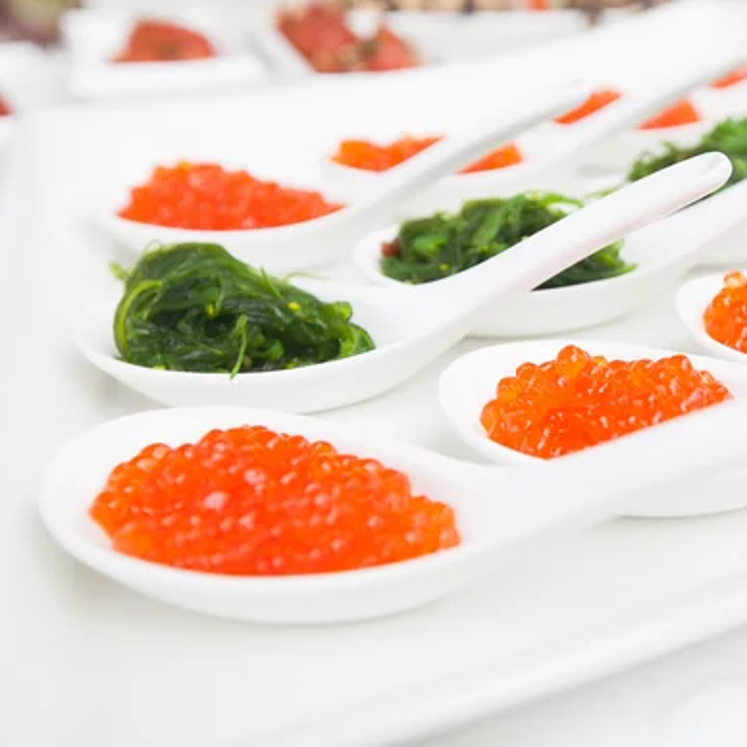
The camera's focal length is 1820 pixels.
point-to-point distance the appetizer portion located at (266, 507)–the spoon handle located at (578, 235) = 2.7 inches
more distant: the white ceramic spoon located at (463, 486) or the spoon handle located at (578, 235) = the spoon handle
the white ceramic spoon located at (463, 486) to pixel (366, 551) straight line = 0.6 inches
